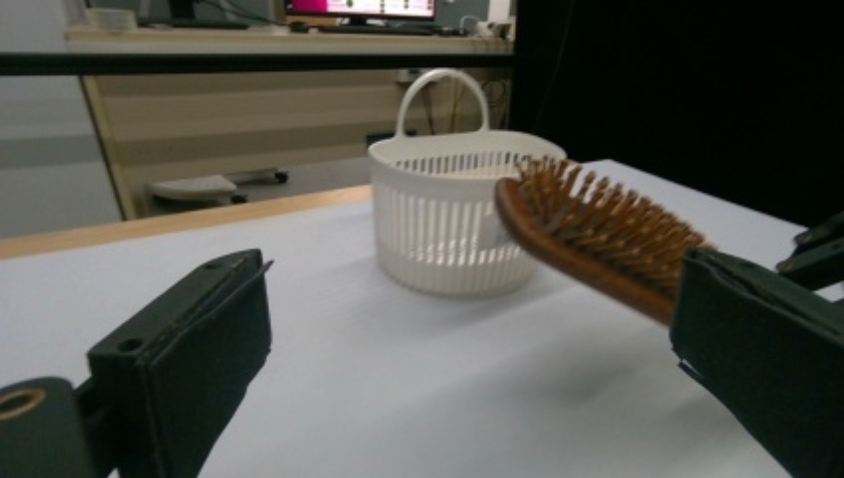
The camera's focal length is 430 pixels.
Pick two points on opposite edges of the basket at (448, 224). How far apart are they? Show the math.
Real span ≈ 18.6 cm
Edge pixels: (429, 294), (483, 89)
Apparent span = √((483 - 429)² + (294 - 89)²) = 212 px
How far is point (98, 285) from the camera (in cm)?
33.3
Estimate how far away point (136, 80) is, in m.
1.172
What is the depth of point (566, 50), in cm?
140.6
